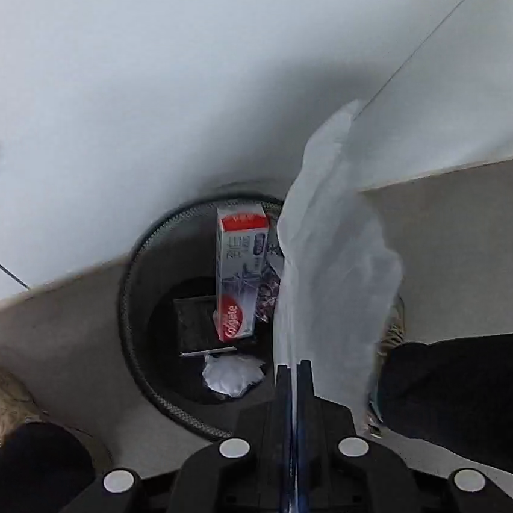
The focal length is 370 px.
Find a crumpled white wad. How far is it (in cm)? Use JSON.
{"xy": [232, 374], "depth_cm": 53.0}
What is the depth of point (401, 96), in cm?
36.1
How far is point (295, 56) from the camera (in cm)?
23.2
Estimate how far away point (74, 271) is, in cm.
46.0
